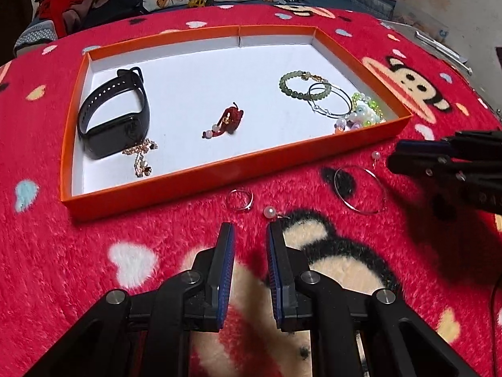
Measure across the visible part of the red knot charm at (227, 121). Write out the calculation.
True size ≈ 3.0 cm
Edge pixels: (213, 137), (240, 109)
Size in the image = √((240 - 213)² + (137 - 109)²) = 39 px
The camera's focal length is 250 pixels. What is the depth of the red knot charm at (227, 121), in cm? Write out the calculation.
Distance = focal length · true size / size in the image = 250 · 3.0 / 39 = 19.2 cm
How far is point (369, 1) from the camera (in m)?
1.607
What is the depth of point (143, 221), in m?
0.146
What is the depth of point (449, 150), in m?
0.153
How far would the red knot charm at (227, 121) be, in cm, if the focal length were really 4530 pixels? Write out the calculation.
Distance = focal length · true size / size in the image = 4530 · 3.0 / 39 = 348.5 cm
